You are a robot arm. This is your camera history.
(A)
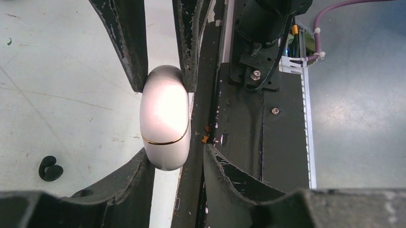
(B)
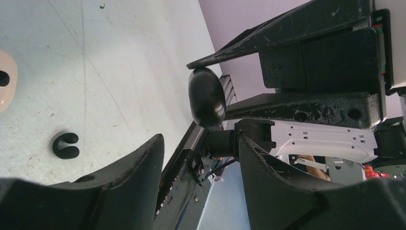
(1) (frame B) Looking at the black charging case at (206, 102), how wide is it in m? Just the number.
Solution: 0.024
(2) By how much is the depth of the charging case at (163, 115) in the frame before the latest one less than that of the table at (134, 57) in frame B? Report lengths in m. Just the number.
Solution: 0.219
